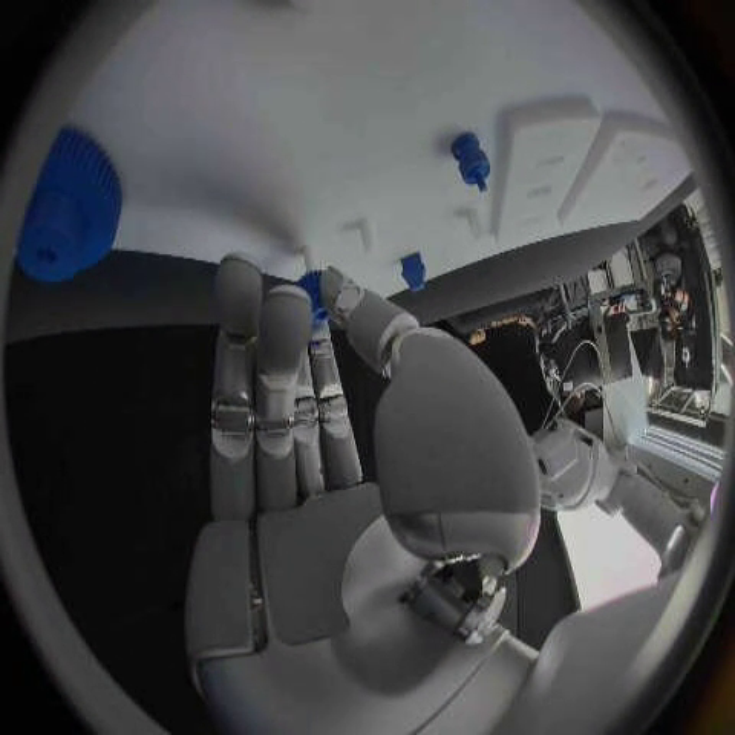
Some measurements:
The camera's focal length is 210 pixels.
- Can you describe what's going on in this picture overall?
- A grey robotic hand with jointed fingers reaches toward a pale surface, with a small blue piece near its fingertips. Several other blue plastic-looking parts, including a ridged round one, are spread over the surface. At the right, there is a cluttered area with wires and equipment, and what looks like another robotic part.
- Give me the range from the camera to point (423, 156). (Unit: centimetres) Tell me briefly.
- Roughly 7.5 centimeters.
- How far into the scene is the blue peg at pixel (469, 156), counting from the camera in centimetres? Answer in a sentence.
- The camera is 6.5 centimeters from the blue peg at pixel (469, 156).
- I need the actual distance from point (415, 241) to the blue peg at pixel (469, 156), not the on-screen one. (Unit: centimetres) Tell me briefly.
- 8.4 centimeters or so.
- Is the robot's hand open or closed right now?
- Partly closed, in a pinch.
- From this vantage point, how far off is point (415, 196) in centimetres? Tell me briefly.
- 10.1 centimeters, roughly.
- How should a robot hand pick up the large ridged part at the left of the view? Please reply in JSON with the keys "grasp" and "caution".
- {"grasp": "Pinch the narrower hub sticking out of it between thumb and fingertips", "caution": "Grip gently and avoid scraping the fine ridges around the rim"}
